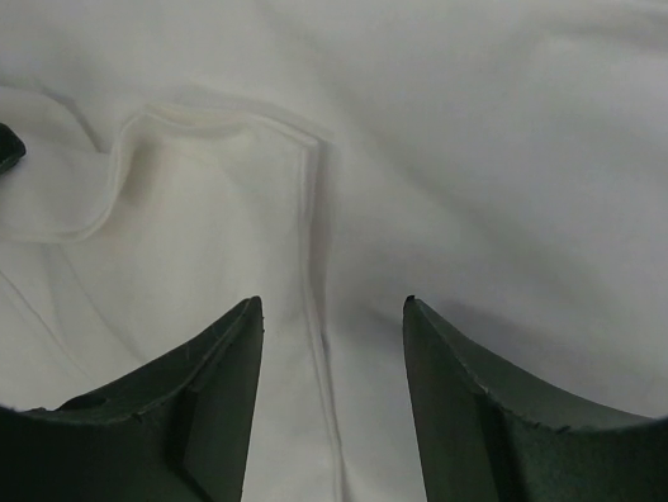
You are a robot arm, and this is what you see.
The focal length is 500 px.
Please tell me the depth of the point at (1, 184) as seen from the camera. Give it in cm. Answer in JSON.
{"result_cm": 18.2}
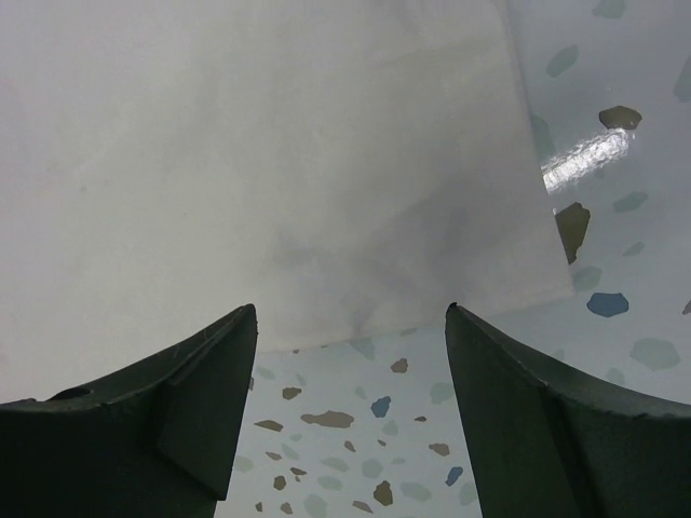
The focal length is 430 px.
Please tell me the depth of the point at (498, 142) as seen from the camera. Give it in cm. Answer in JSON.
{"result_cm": 16.4}
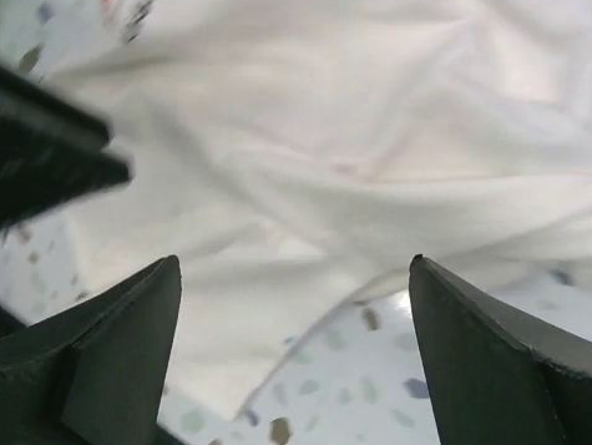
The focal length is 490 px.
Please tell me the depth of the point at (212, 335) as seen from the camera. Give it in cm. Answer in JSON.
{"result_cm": 33.0}
